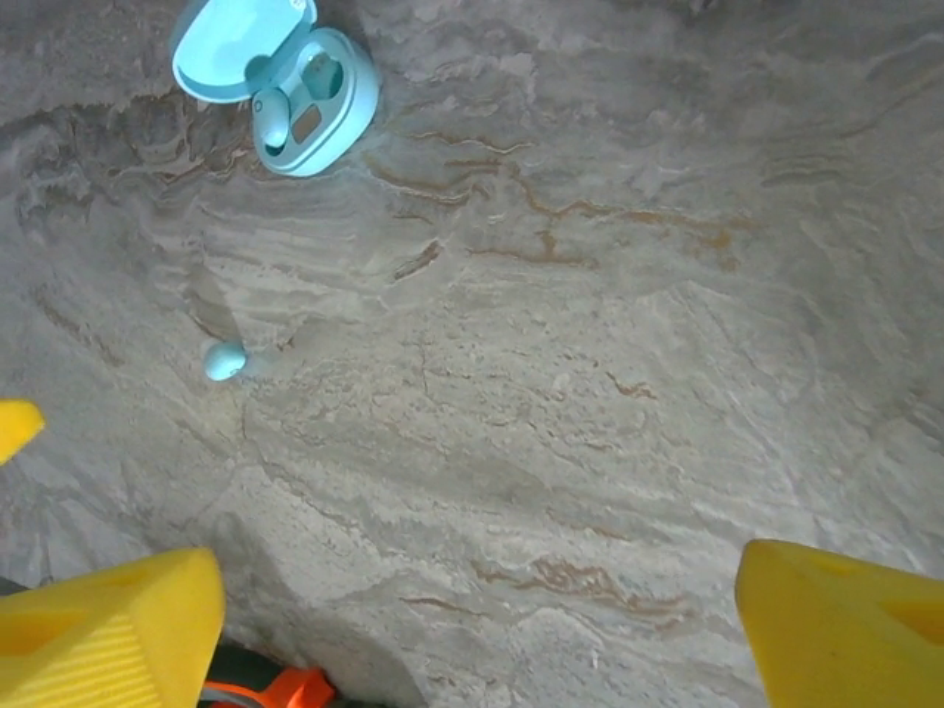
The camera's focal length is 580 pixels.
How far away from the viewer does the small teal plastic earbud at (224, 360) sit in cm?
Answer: 26.2
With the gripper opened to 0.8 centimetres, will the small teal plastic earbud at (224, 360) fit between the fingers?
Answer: No.
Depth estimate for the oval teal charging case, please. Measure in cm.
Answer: 21.3
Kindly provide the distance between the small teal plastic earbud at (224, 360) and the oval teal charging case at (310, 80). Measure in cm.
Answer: 12.7
